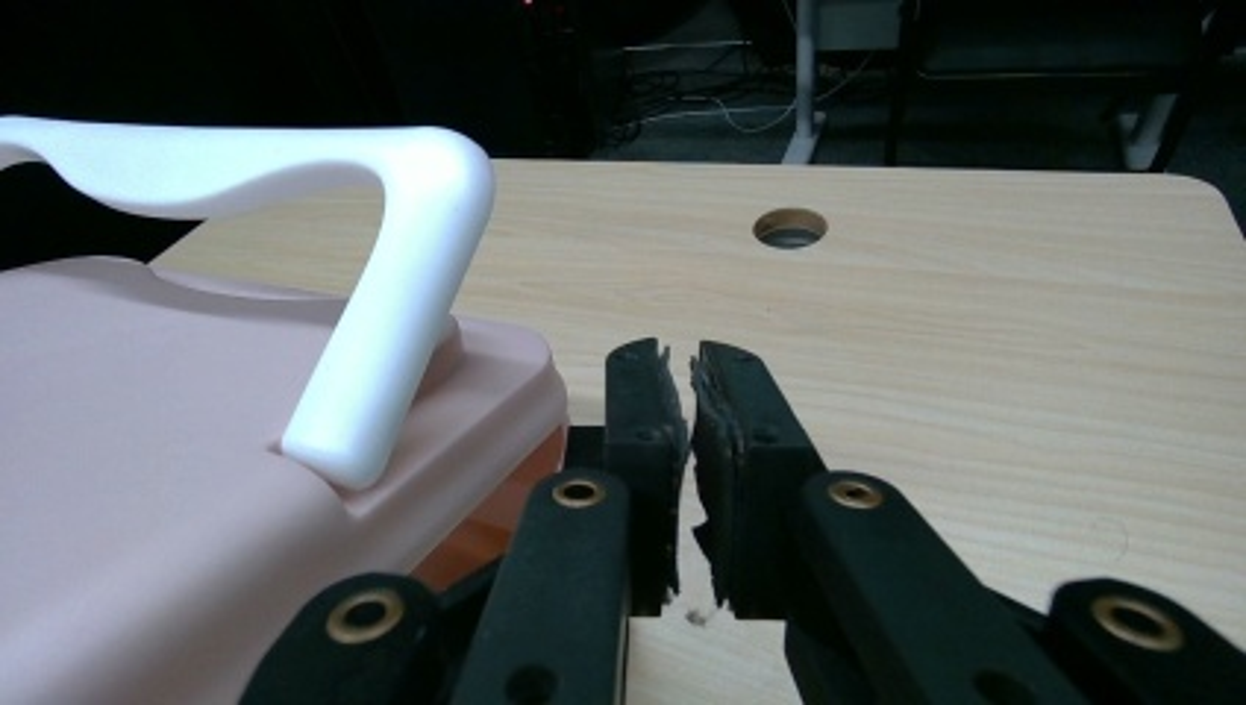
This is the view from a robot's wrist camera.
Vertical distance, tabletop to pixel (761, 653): 0.0 cm
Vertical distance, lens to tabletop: 26.1 cm
